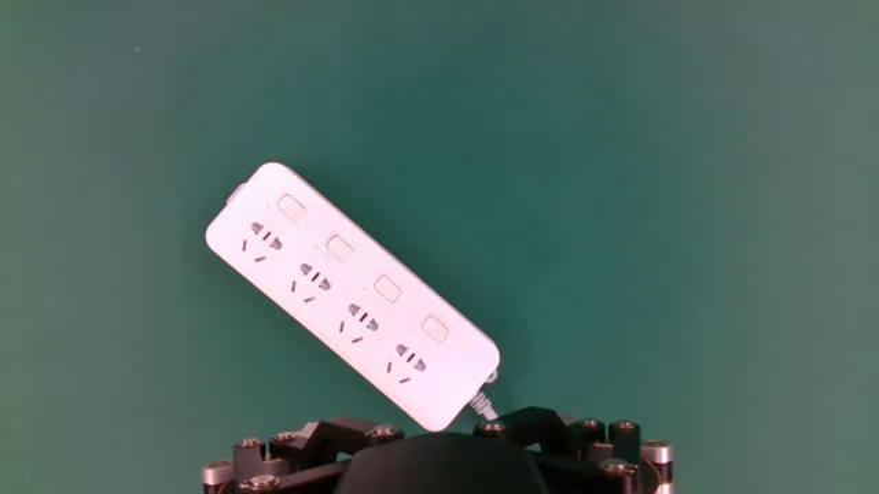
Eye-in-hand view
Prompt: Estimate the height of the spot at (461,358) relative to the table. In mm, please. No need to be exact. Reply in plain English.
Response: Its height is 28 mm.

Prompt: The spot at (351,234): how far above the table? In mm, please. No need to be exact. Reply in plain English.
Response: It's 23 mm up.

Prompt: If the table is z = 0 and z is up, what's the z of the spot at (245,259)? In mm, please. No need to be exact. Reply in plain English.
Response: Its height is 23 mm.

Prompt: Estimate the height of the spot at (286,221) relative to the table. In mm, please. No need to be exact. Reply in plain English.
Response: Its height is 24 mm.

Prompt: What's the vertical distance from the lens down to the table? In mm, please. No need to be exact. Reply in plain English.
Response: The camera is at 446 mm.

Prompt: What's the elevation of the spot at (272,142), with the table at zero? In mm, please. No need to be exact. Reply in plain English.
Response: It's 0 mm up.

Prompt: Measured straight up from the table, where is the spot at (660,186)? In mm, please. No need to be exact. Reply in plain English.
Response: Its height is 0 mm.

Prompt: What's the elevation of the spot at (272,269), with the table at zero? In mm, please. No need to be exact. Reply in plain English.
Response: Its height is 23 mm.

